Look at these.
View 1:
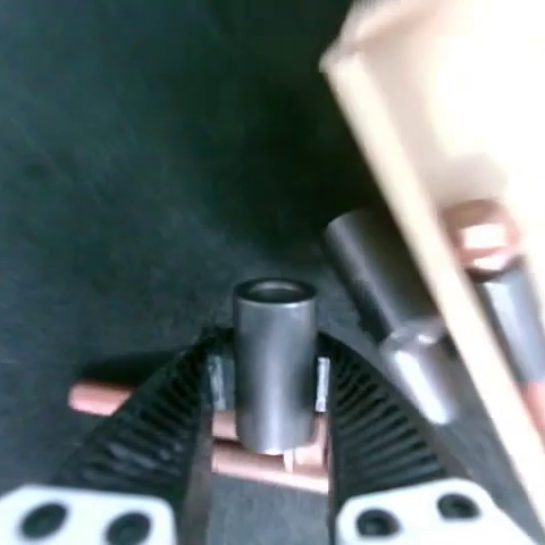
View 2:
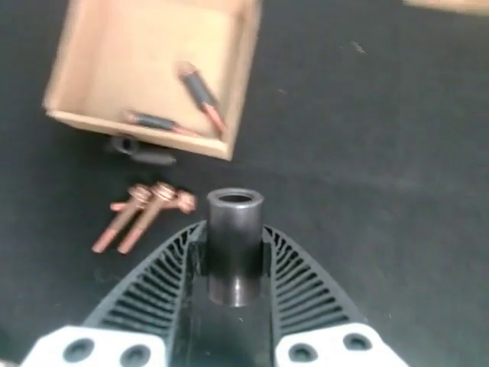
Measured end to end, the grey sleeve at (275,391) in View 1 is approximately 42 mm.
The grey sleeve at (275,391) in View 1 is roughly 19 mm across.
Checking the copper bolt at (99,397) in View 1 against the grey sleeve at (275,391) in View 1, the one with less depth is the grey sleeve.
